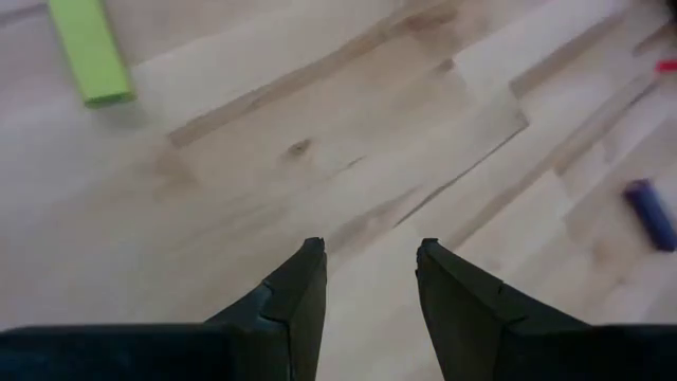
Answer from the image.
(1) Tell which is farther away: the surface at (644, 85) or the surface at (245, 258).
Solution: The surface at (644, 85) is further.
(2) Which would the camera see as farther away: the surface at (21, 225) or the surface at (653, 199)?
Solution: The surface at (653, 199) is more distant.
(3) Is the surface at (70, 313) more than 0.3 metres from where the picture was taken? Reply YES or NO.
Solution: NO
